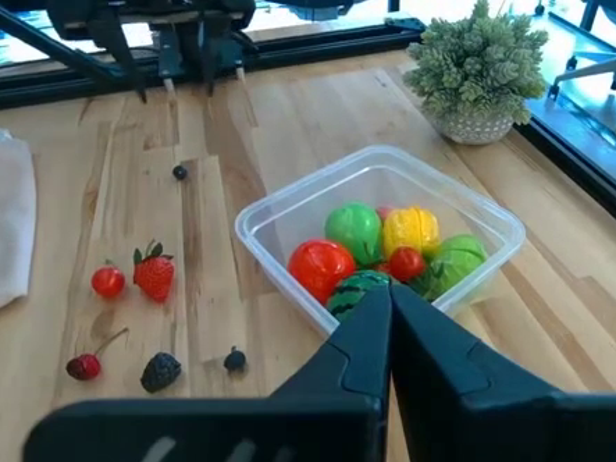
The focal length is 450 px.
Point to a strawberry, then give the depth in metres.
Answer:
[153, 272], 0.384 metres

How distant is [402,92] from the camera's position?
2.091 feet

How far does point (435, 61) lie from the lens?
460 mm

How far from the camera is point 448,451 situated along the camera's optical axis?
0.201ft

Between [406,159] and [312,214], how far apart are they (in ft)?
0.323

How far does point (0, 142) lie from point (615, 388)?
0.659 meters

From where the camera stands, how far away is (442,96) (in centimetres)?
46.7

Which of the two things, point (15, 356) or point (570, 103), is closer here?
point (15, 356)

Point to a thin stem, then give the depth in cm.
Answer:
[110,340], 36.8 cm

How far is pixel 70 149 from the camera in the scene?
1.924 feet

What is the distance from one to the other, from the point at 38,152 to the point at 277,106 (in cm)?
30.5

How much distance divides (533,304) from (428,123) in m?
0.295

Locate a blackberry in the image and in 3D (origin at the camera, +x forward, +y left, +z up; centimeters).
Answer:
(160,373), at (32.9, 10.3, -10.0)

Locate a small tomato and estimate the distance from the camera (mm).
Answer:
(107, 281), 389 mm

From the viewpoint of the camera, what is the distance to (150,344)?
0.361 m

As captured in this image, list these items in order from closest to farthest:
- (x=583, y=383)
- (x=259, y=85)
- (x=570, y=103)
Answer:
(x=583, y=383) < (x=259, y=85) < (x=570, y=103)

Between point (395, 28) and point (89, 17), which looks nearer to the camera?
point (89, 17)

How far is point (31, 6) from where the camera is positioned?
1036mm

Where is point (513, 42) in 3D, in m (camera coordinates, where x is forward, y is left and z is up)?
(0.436, -0.207, 0.190)

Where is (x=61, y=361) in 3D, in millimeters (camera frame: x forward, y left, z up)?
(357, 184, -98)

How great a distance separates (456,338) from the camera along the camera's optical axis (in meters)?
0.074

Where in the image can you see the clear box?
(377, 233)
